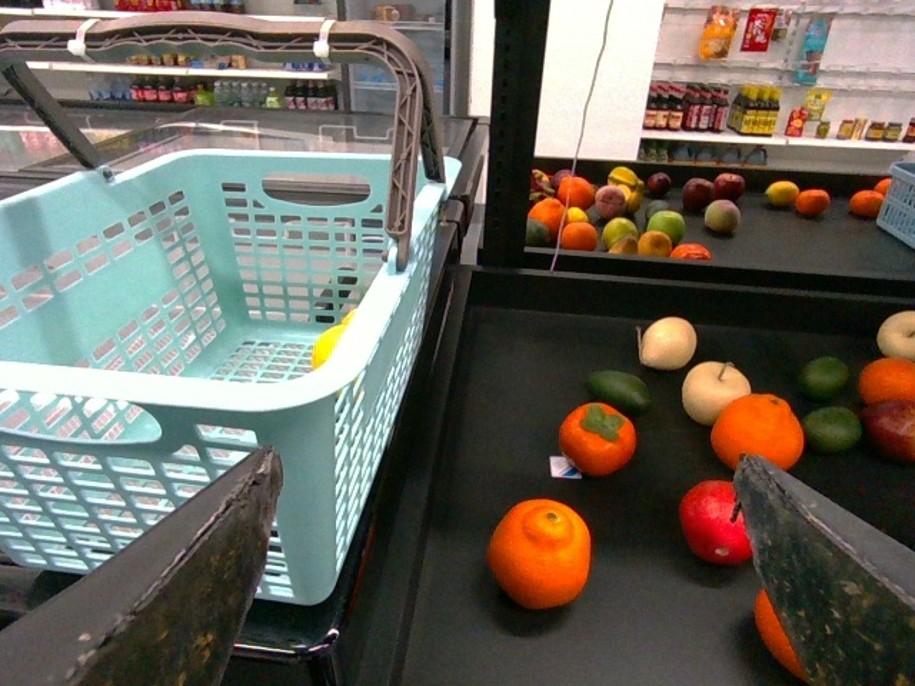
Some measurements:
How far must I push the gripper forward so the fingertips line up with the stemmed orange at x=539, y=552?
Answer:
~0.254 meters
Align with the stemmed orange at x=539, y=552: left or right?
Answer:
right
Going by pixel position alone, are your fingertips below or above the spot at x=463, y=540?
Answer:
above
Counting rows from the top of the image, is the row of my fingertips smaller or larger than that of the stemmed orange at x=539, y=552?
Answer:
smaller
